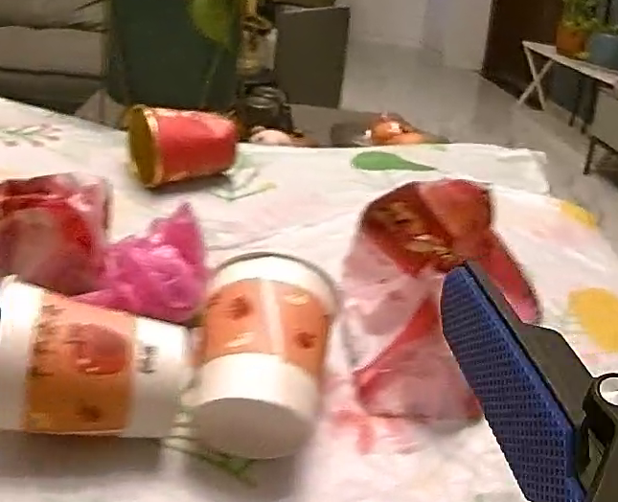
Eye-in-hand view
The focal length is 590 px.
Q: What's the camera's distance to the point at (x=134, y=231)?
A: roughly 413 millimeters
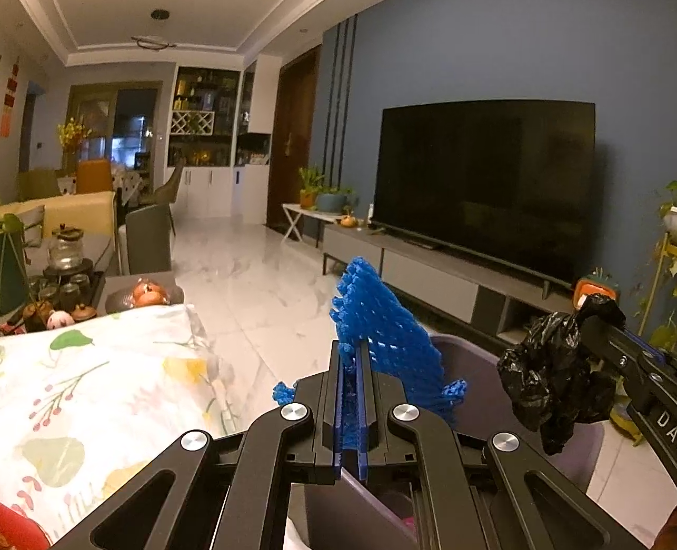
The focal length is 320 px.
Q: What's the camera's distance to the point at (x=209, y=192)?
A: roughly 4480 millimeters
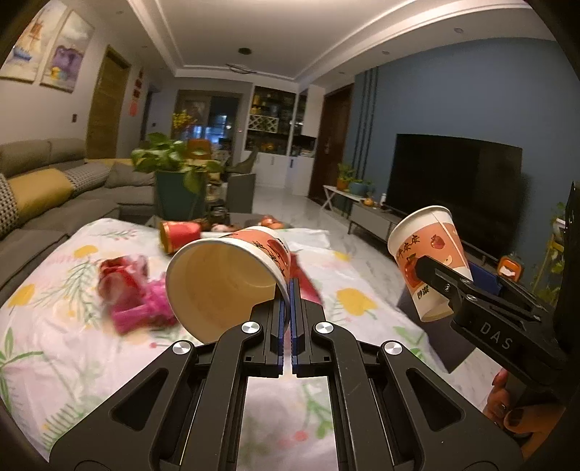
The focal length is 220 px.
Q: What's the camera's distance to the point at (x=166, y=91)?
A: roughly 3699 millimeters
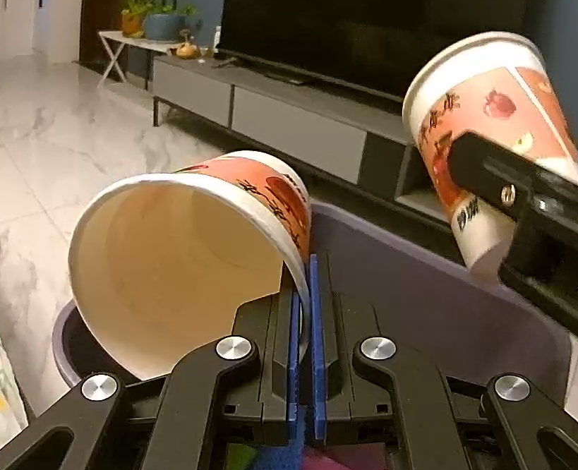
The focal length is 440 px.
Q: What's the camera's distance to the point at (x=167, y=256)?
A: roughly 150 millimeters
